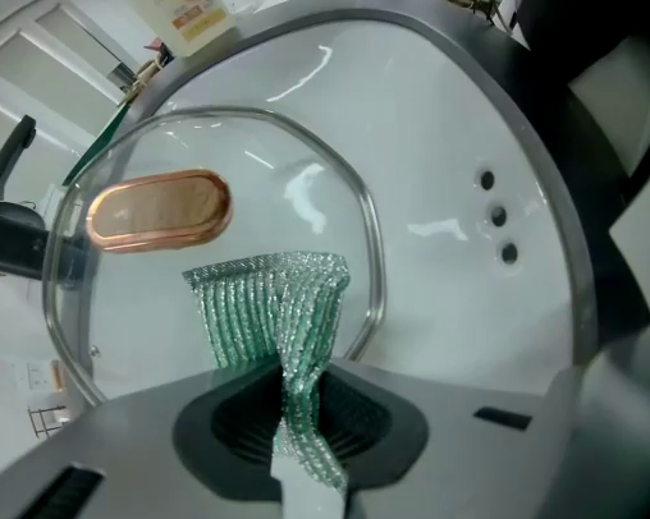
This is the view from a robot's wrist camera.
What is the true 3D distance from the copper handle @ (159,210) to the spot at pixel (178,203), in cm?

About 0.9 centimeters.

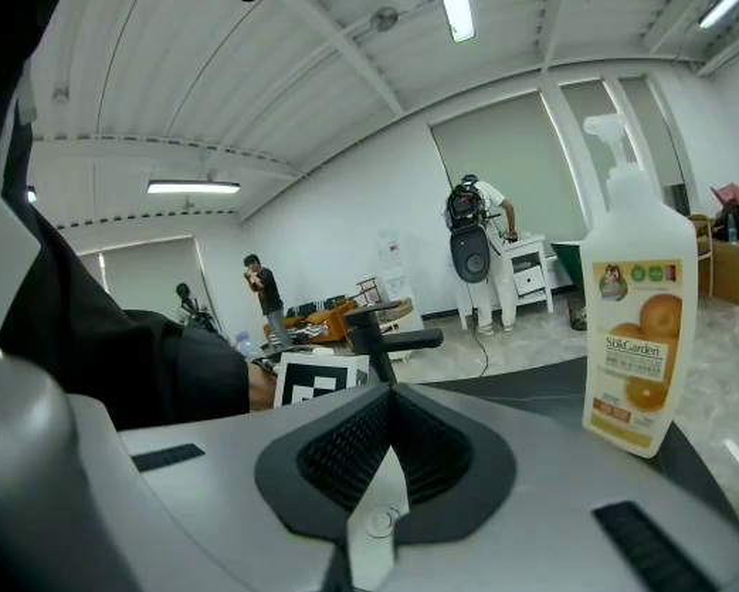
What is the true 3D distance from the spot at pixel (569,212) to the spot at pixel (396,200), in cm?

About 216.5 centimeters.

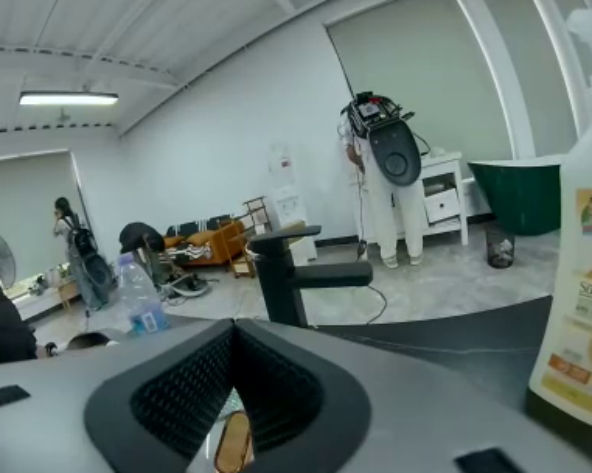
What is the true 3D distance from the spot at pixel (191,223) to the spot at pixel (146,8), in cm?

About 284.7 centimeters.

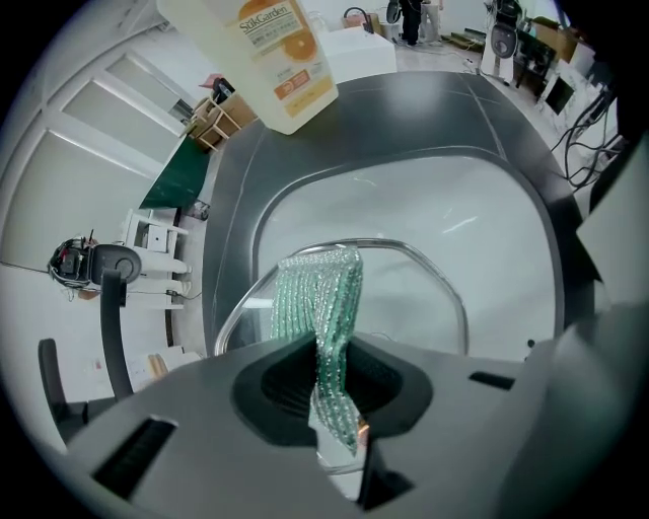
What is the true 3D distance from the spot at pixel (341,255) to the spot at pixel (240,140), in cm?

About 26.6 centimeters.

